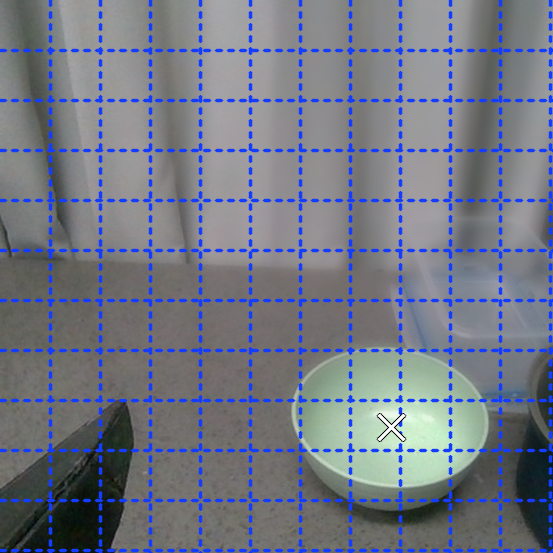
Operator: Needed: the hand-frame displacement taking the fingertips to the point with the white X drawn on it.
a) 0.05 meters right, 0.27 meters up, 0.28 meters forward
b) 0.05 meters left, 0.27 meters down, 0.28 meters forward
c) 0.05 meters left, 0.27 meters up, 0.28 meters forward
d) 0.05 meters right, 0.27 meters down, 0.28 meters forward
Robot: d
